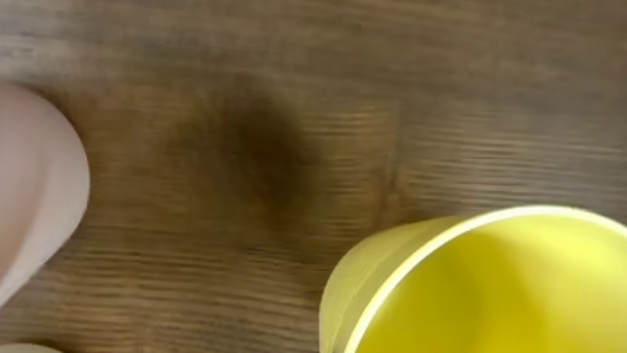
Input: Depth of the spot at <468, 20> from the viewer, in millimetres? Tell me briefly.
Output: Roughly 171 mm.
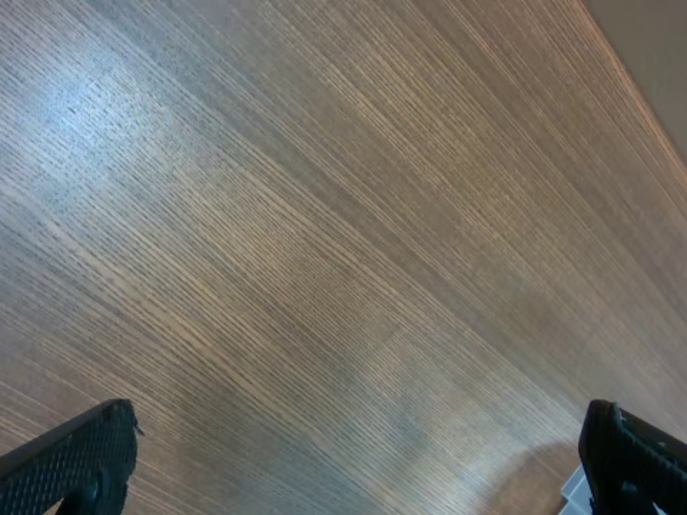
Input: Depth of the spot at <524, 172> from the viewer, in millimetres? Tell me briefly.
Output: Roughly 338 mm.
